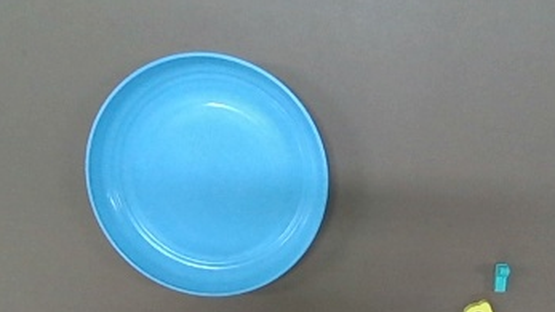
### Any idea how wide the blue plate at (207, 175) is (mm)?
about 199 millimeters

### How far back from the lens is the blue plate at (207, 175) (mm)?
about 519 millimeters

